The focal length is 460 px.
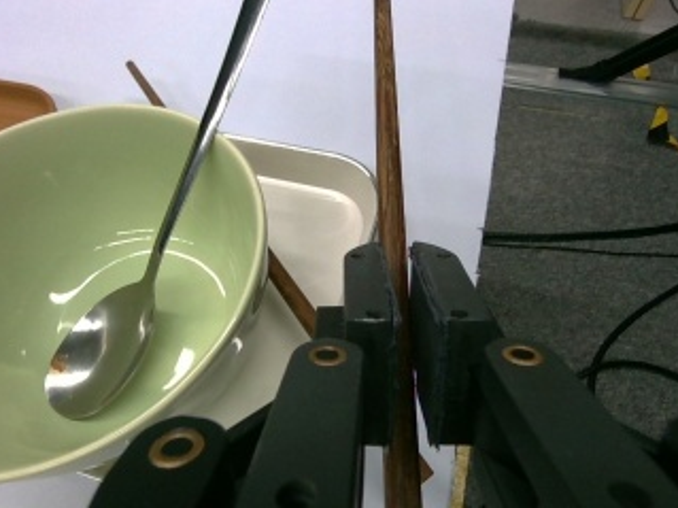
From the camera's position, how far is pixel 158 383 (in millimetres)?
166

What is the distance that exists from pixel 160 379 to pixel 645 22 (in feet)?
5.257

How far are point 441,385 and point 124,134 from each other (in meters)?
0.146

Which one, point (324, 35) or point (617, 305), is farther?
point (617, 305)

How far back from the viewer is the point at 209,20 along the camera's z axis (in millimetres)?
306

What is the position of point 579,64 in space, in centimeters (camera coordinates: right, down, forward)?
(63.2, -49.7, 118.2)

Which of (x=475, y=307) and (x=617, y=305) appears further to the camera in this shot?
(x=617, y=305)

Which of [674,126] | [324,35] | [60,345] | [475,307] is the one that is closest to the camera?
[475,307]

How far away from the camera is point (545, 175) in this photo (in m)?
1.006

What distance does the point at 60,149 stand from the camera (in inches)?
6.61

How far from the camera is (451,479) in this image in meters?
0.154

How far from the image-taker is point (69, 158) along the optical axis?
170 millimetres

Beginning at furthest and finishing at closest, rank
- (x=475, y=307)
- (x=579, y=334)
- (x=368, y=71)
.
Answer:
(x=579, y=334) > (x=368, y=71) > (x=475, y=307)

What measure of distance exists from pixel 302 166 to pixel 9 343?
0.134 meters

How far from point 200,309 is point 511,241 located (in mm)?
849

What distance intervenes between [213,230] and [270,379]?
0.060 metres

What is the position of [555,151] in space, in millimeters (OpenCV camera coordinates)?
(500, -235, 1041)

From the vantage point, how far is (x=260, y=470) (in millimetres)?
51

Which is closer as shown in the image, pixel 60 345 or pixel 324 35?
pixel 60 345

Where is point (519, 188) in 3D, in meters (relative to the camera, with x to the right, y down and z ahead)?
(0.396, -0.144, 0.992)

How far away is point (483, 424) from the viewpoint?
74 mm

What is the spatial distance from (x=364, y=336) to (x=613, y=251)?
3.233 ft

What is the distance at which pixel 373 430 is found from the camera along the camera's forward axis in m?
0.079
